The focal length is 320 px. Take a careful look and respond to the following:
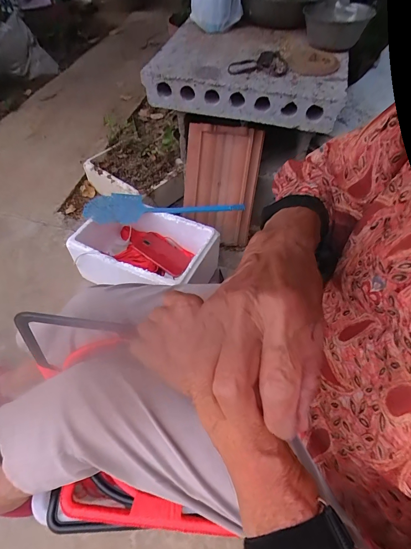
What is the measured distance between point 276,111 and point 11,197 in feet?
3.23

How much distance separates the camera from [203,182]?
3.146 ft

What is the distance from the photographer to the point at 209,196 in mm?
984

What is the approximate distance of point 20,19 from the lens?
1898 mm

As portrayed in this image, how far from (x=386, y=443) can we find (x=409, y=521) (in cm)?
9.5

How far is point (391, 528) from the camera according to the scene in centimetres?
27.4

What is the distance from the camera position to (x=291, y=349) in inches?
6.71

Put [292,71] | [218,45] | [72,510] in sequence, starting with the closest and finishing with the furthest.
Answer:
[72,510] < [292,71] < [218,45]

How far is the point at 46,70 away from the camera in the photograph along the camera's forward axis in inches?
67.72

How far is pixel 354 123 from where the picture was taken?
881mm

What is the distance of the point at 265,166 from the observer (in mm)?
966

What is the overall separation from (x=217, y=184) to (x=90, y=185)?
1.782 ft

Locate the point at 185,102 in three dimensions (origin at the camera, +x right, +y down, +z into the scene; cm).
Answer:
(-5.2, -44.0, 82.2)

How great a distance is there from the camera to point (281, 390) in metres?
0.17

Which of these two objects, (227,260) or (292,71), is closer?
(292,71)

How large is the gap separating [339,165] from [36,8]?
2.64 meters

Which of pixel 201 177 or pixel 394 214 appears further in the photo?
pixel 201 177

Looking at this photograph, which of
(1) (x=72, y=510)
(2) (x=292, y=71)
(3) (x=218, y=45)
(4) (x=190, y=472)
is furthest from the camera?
(3) (x=218, y=45)

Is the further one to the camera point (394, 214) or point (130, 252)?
point (130, 252)

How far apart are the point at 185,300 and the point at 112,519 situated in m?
0.47

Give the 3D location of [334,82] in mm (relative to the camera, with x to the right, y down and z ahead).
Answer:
(307, -454, 763)

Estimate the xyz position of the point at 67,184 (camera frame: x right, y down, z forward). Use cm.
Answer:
(-54.8, -35.8, 128.1)

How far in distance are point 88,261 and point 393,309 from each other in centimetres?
72.4
